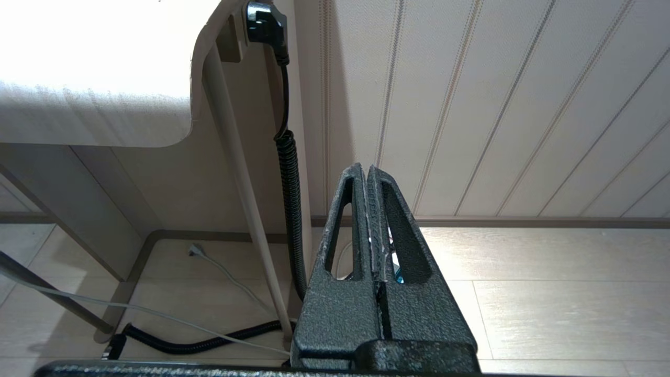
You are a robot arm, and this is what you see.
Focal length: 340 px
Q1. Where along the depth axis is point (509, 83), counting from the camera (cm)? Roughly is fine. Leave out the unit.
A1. 74

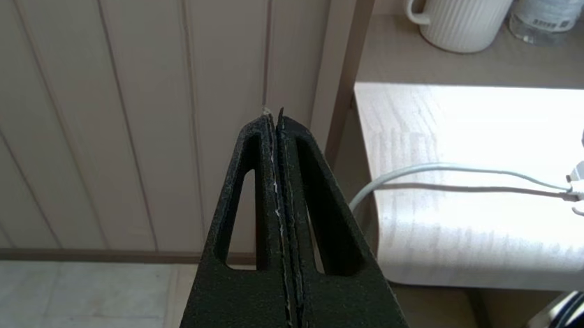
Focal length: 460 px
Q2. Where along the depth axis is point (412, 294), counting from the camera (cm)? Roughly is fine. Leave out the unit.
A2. 111

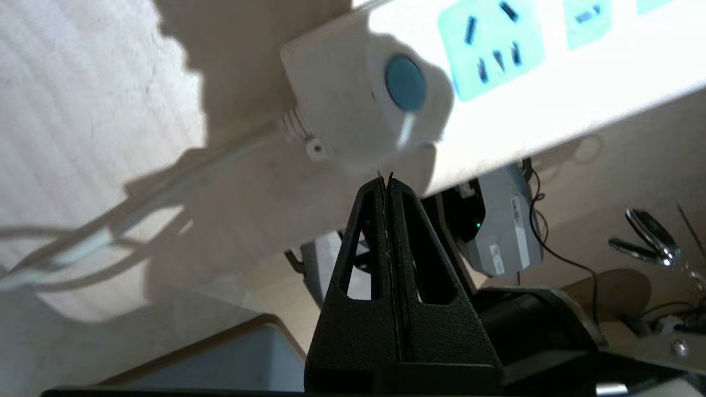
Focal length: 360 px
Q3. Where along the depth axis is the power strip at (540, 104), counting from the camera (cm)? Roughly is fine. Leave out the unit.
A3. 17

